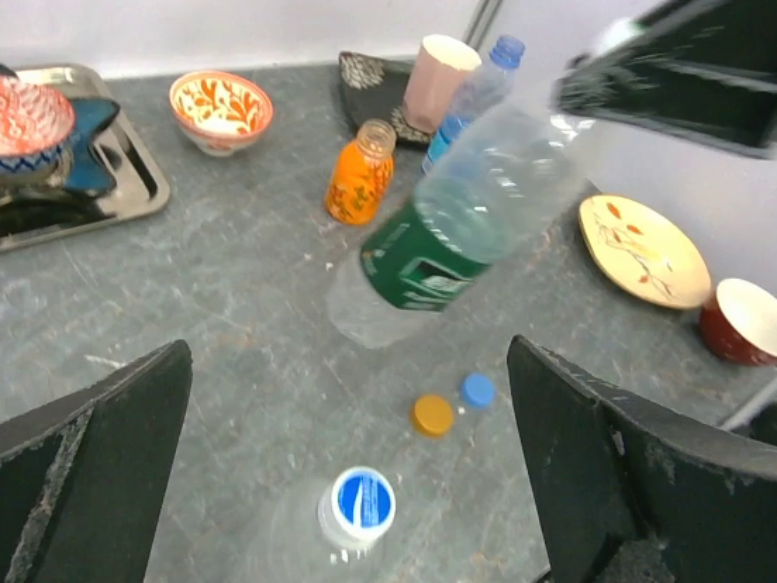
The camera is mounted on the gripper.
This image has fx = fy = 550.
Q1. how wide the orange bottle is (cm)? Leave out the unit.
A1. 6.1

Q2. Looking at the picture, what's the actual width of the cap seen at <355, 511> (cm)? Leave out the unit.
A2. 3.6

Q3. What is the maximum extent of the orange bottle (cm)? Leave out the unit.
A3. 11.9

